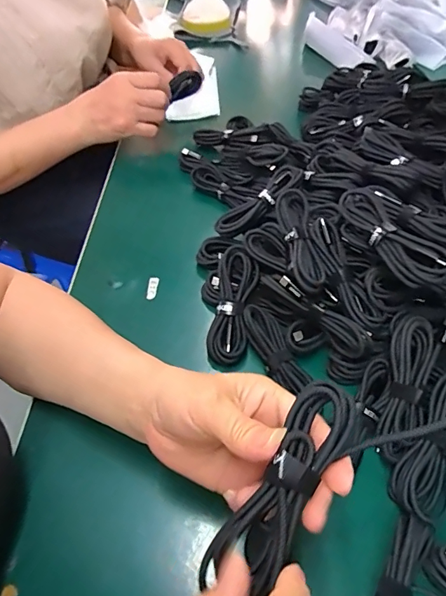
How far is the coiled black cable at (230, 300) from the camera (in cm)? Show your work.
Endpoints: (241, 247), (219, 368)
Real span ≈ 11.5 cm
Span in the image = √((241 − 219)² + (368 − 247)²) = 123 px
Focal length ≈ 430 px
Distance = focal length × real span / span in the image = 430 × 11.5 / 123 = 40.2 cm
